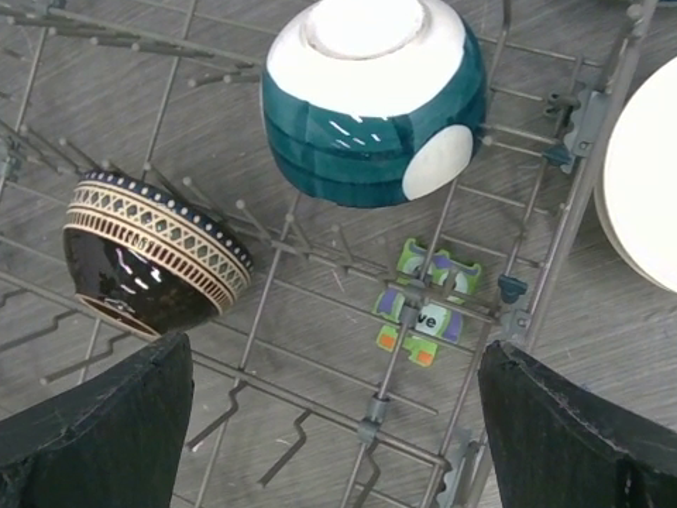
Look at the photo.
Operator: Given the gripper's current pointing direction, how far ahead of the fingertips is the blue-and-white bowl seen at (373,72) in millimeters? Answer in JSON.
Robot: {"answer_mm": 146}
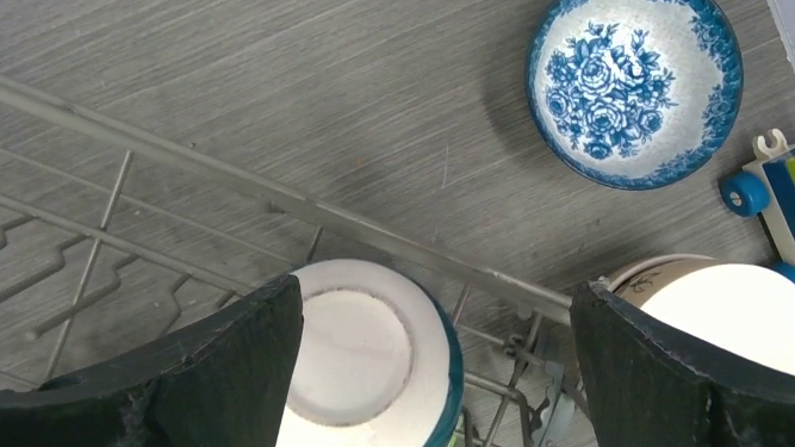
Operator: Given the gripper's current pointing direction, how far ahead of the fingertips is the blue-and-white bowl seen at (635,59) in millimeters? Answer in JSON.
Robot: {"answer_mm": 198}
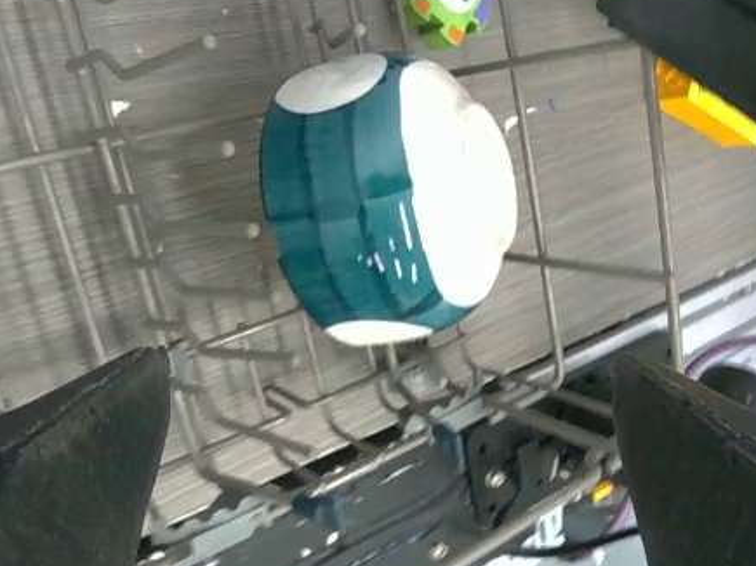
Operator: Given the gripper's current pointing direction, how far ahead of the fingertips is the blue-and-white bowl seen at (383,162) in millimeters? Answer in JSON.
Robot: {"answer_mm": 103}
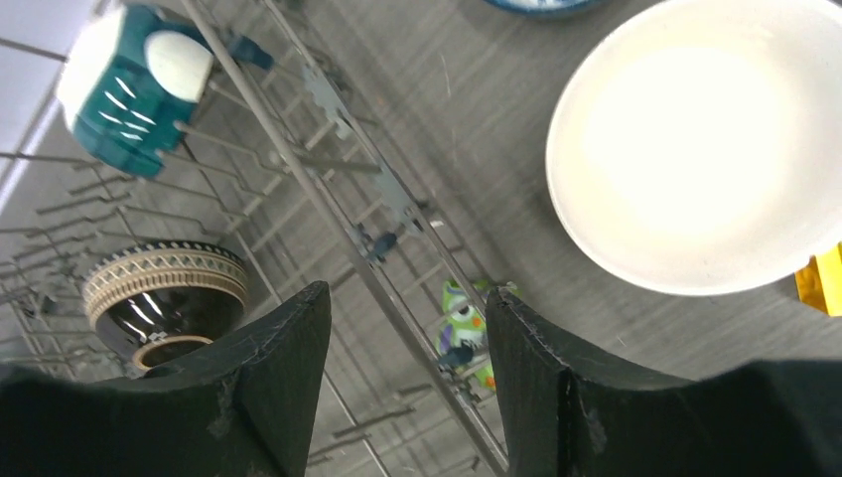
Operator: Given the gripper's current pointing direction, how far ahead of the fingertips is the dark patterned bowl seen at (165,288) in millimeters? Answer in JSON.
Robot: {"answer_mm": 82}
